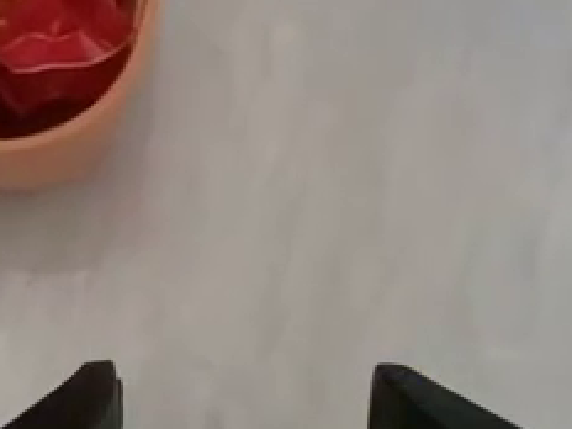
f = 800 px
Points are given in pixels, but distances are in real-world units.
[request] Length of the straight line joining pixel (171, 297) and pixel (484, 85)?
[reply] Roughly 10.9cm in a straight line.
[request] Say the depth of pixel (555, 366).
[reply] Around 22.3cm.
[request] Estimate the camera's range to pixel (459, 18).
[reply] It's 24.6cm away.
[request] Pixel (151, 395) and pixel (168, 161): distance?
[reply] approx 6.3cm
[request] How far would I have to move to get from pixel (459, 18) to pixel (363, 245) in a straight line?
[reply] About 7.5cm, straight-line.
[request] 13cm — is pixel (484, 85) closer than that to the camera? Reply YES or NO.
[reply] NO
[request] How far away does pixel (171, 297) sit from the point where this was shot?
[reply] That's 20.7cm.
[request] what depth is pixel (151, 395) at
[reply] About 19.9cm from the camera.
